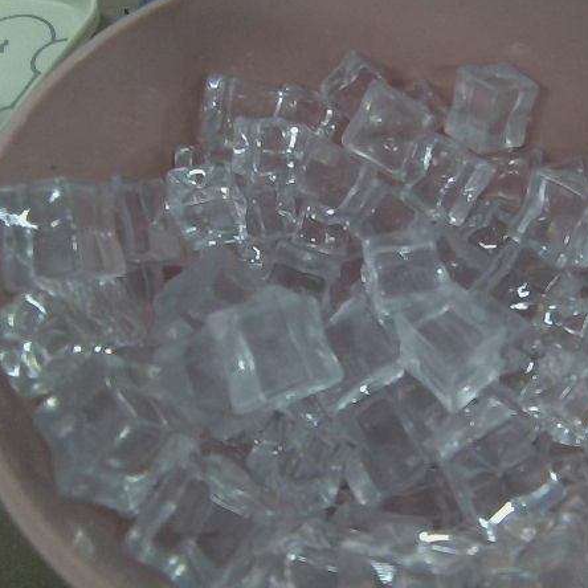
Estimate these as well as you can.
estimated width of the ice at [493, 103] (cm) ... 3
